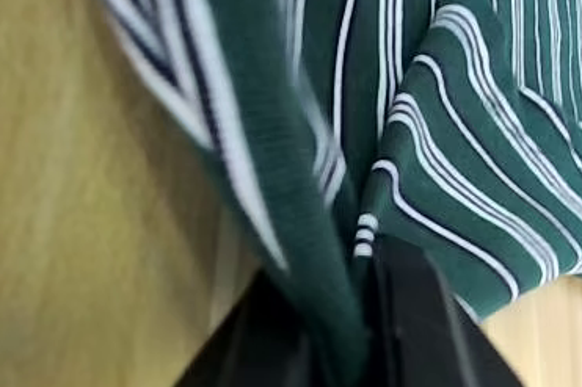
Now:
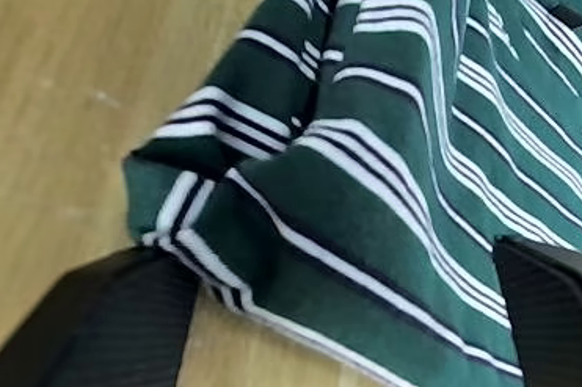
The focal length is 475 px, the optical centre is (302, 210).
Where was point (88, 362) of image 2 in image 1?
on the gripper
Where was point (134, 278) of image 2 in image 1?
on the gripper
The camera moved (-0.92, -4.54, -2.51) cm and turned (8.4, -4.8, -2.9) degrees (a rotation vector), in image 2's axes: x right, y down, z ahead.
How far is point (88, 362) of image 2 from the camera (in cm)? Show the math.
In image 1: it moves with the camera, so can't triangulate
Estimated depth ≈ 6.4 cm
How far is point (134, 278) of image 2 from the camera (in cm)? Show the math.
In image 1: it moves with the camera, so can't triangulate
Estimated depth ≈ 7.6 cm
